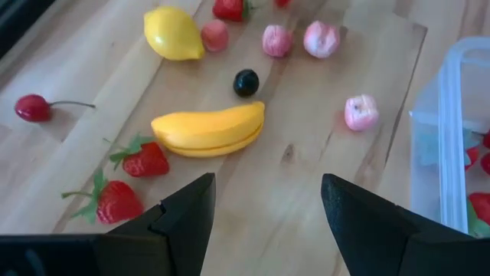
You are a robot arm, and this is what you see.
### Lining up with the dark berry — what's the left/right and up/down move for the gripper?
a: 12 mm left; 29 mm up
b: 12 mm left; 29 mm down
a: 12 mm left; 29 mm up

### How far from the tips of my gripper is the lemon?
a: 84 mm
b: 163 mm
b: 163 mm

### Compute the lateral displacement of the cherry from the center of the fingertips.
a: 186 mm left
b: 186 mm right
a: 186 mm left

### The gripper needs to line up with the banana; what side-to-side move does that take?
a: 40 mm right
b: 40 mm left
b: 40 mm left

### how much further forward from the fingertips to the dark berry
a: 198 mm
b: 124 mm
b: 124 mm

